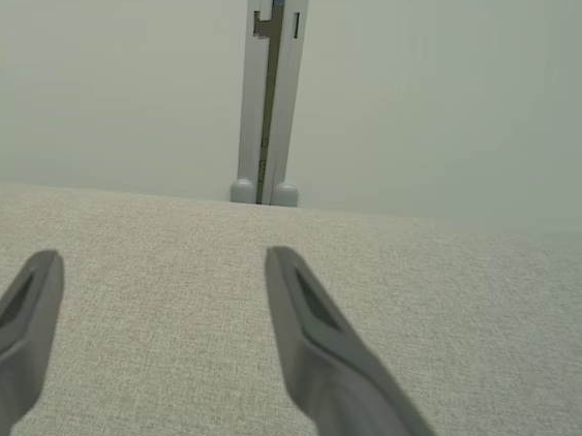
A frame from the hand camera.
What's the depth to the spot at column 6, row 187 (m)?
0.471
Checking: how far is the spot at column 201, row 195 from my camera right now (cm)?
87.6
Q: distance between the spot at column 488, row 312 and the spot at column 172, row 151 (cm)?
59.6
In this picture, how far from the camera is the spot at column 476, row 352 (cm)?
33.5
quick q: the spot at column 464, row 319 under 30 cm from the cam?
Nope
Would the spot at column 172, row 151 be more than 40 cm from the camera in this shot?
Yep
